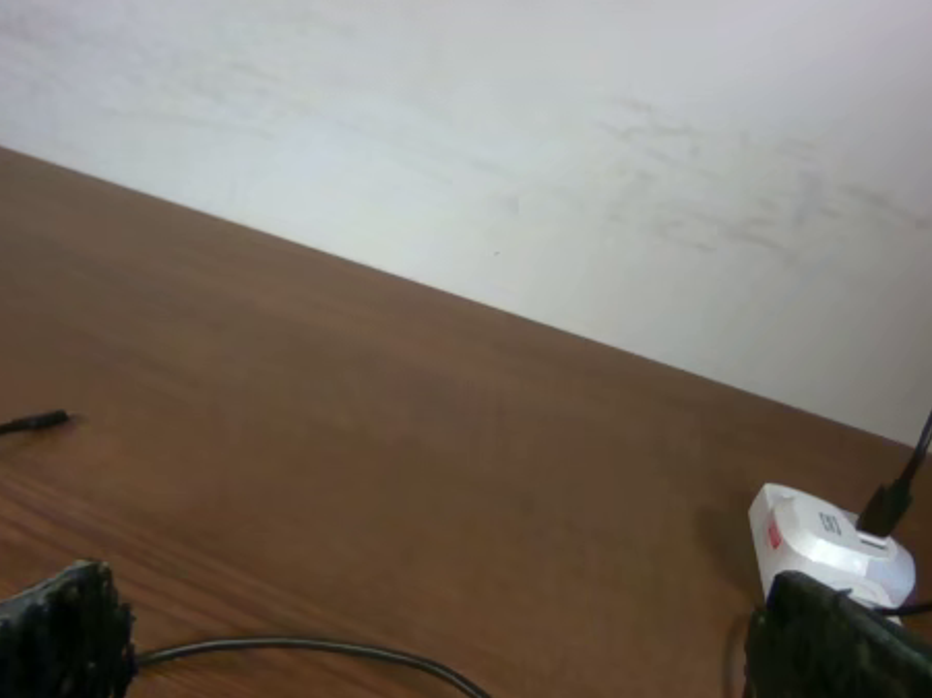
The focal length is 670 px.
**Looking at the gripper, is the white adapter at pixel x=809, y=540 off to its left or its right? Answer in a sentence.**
Relative to the end effector, the white adapter at pixel x=809, y=540 falls on the right.

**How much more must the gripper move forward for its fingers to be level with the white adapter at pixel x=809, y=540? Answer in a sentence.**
Counting only the direction the gripper points, the white adapter at pixel x=809, y=540 is ahead of the jaw tips by 7.7 in.

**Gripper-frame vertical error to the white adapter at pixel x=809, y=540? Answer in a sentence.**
The up/down move of the end effector in its own frame that lines it up with the white adapter at pixel x=809, y=540 is 6.1 in down.

